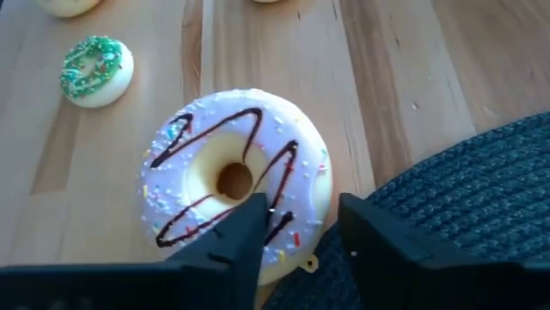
Operator: How do I reposition the tool tip sideways and up or down so it's aimed at the white-iced donut seen at (239, 127)? Roughly is fine. Use a full sentence.
Robot: Aiming the tool tip at the white-iced donut seen at (239, 127) without moving forward requires 0.03 m to the left and 0.03 m up.
Operator: how much left or right till im lined up with the green donut seen at (100, 48)
Roughly is fine. Use a full sentence.
Robot: Laterally, the green donut seen at (100, 48) lies away from the gripper tips by 0.13 m to the left.
Operator: Along the gripper's pointing direction, would the green donut seen at (100, 48) lie beyond a 0.14 m advance? True or false?
Robot: False.
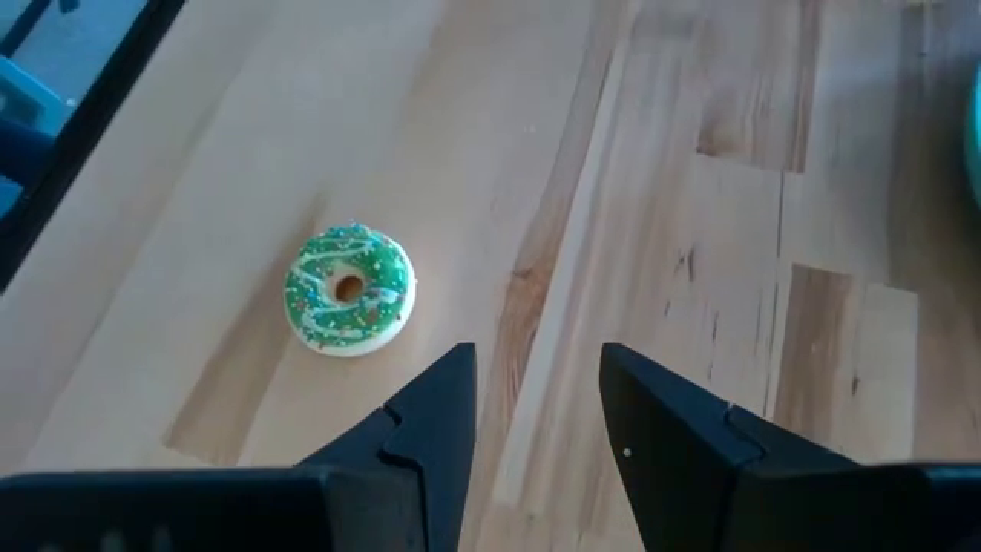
Operator: how much left or right till im lined up with the green-iced donut
Roughly is fine. Use a full sentence.
Robot: Laterally, the green-iced donut lies away from the gripper tips by 0.07 m to the left.
Operator: Along the gripper's pointing direction, would the green-iced donut lie beyond a 0.1 m advance? True or false?
Robot: False.
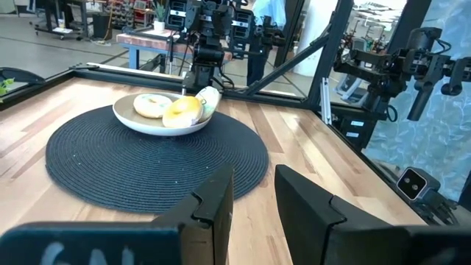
Operator: how much left or right till im lined up with the yellow-iced donut seen at (182, 115)
Roughly is fine. Use a full sentence.
Robot: Laterally, the yellow-iced donut seen at (182, 115) lies away from the gripper tips by 0.12 m to the left.
Operator: Along the gripper's pointing direction, would the yellow-iced donut seen at (182, 115) lie beyond a 0.8 m advance? True or false?
Robot: False.
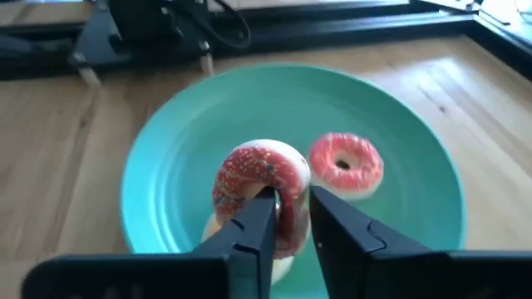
Operator: how much left or right till im lined up with the pink sprinkled donut seen at (346, 163)
Roughly is fine. Use a full sentence.
Robot: Laterally, the pink sprinkled donut seen at (346, 163) lies away from the gripper tips by 0.04 m to the right.
Operator: Along the gripper's pointing direction, would the pink sprinkled donut seen at (346, 163) lie beyond a 0.03 m advance? True or false?
Robot: True.
